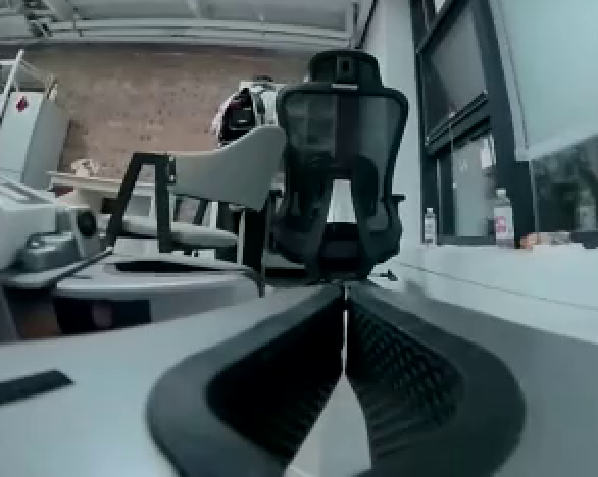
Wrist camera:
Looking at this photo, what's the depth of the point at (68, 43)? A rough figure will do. Depth: 126 inches.
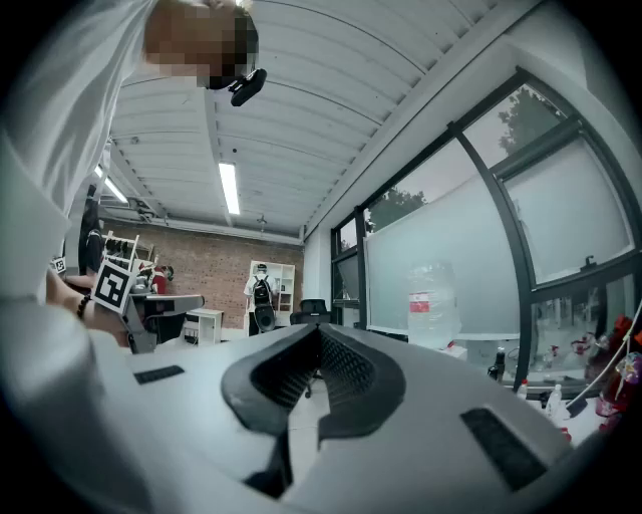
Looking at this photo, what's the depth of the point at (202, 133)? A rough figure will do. Depth: 47 inches.
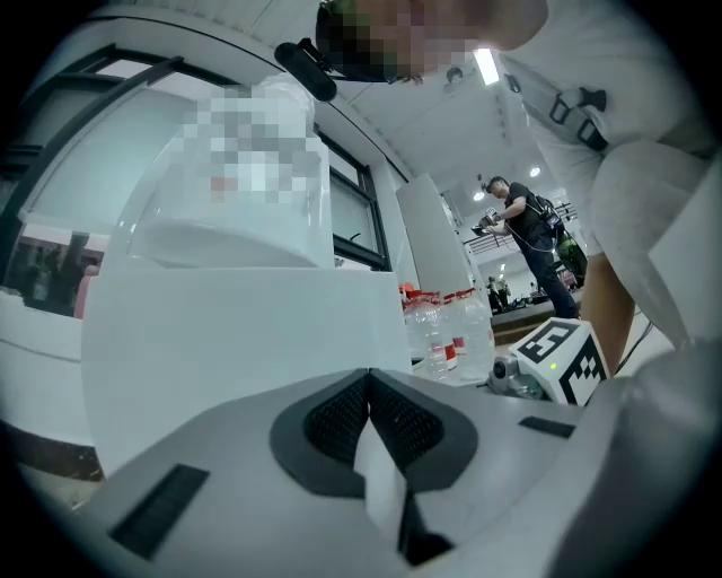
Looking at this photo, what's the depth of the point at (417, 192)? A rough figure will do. Depth: 62 inches.
